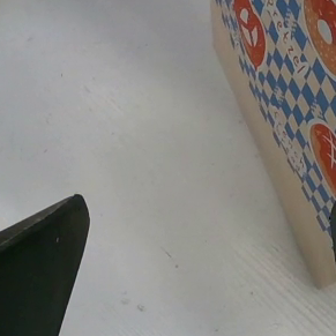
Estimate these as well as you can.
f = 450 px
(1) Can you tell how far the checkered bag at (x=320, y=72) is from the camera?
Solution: 22.7 centimetres or so.
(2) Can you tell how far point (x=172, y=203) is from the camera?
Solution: 44.4 centimetres or so.
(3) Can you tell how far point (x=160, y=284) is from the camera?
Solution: 42.1 centimetres or so.
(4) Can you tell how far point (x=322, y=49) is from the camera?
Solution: 21.4 centimetres or so.
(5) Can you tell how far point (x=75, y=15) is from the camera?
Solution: 54.3 centimetres or so.
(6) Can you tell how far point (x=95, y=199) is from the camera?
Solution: 46.1 centimetres or so.
